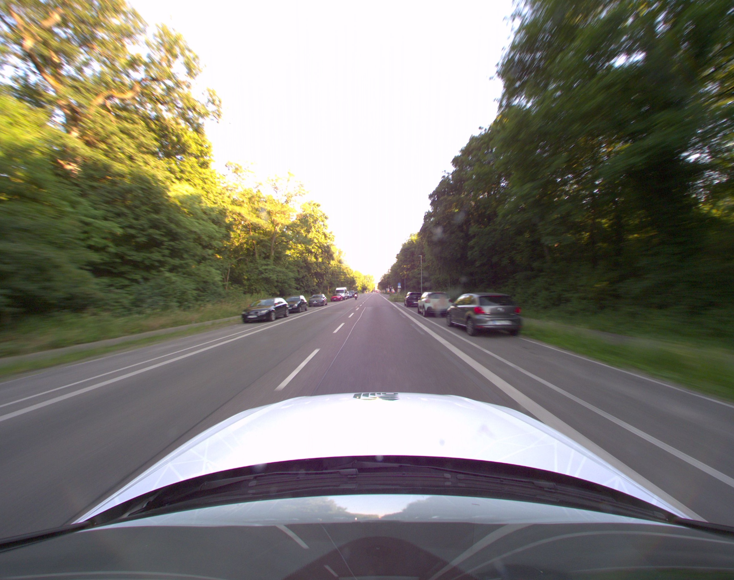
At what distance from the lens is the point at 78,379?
5.62m

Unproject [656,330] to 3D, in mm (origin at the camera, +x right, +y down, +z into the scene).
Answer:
(9227, 1363, 8899)

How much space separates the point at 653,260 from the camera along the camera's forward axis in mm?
10545

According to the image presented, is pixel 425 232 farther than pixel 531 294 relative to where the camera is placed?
Yes

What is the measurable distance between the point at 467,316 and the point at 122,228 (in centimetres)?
2038

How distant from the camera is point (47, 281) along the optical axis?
442 inches

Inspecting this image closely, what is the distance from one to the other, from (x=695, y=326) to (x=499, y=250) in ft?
39.0

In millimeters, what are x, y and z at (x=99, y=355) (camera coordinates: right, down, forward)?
(-8520, 2070, 8583)

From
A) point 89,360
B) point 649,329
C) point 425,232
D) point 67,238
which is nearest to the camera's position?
point 89,360

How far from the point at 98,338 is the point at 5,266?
13.1ft

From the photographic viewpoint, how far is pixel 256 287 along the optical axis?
1359 inches

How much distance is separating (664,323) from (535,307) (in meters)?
7.71

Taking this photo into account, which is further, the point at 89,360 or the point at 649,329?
the point at 649,329

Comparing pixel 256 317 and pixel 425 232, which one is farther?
pixel 425 232

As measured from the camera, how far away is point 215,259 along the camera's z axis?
27.6 m

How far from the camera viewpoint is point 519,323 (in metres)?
8.86

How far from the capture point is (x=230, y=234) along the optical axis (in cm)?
3012

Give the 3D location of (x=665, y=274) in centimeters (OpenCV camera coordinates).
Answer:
(1091, -52, 1022)

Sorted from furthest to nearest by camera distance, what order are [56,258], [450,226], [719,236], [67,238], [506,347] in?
[450,226] → [719,236] → [67,238] → [56,258] → [506,347]

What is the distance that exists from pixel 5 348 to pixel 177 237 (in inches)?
481

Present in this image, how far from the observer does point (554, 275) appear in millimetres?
15681

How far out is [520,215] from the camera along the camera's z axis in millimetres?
12657

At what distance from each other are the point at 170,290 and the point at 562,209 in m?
22.3
